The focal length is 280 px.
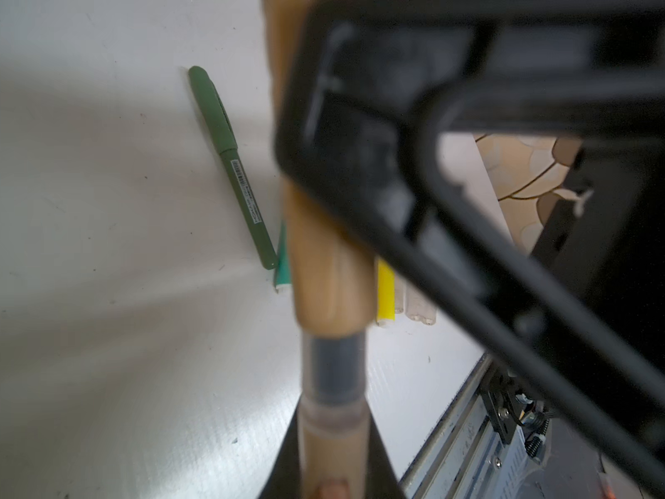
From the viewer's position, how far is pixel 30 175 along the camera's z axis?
0.412 feet

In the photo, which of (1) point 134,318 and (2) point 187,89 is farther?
(2) point 187,89

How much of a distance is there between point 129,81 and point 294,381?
19.9 cm

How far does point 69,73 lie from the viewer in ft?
0.48

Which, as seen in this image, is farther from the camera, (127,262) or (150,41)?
(150,41)

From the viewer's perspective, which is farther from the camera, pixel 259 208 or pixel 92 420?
pixel 259 208

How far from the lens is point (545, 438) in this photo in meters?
0.40

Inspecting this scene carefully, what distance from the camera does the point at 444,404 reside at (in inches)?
11.07

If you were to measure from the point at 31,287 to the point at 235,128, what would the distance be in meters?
0.14

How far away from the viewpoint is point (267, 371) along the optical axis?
0.17m

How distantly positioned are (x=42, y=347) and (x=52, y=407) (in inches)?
0.91

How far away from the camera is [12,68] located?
0.13 m

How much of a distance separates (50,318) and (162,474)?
0.08 meters

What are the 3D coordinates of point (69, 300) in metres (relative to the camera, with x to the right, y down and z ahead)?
(-0.117, 0.021, 0.123)

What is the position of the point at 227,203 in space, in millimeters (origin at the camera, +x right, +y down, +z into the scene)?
(-69, -29, 184)

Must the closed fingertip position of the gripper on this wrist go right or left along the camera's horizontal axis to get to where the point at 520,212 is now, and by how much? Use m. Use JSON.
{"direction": "right", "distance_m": 0.419}

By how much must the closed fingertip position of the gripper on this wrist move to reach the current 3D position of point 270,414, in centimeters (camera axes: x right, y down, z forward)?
(-3.7, 4.2, 7.1)

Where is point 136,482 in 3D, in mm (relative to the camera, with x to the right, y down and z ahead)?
(-86, 96, 122)

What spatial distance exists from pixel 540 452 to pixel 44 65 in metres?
0.60

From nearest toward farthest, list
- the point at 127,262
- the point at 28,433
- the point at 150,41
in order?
the point at 28,433 < the point at 127,262 < the point at 150,41

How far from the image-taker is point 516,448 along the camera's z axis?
343mm

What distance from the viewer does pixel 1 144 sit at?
4.81 inches

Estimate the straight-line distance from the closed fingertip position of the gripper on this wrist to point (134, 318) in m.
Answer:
0.11

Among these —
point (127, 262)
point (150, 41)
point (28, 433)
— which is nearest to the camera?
point (28, 433)

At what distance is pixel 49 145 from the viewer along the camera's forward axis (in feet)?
0.43

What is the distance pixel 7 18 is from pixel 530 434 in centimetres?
58.7

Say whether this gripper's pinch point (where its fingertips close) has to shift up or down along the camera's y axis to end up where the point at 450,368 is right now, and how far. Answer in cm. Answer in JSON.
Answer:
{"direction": "down", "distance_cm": 7.2}
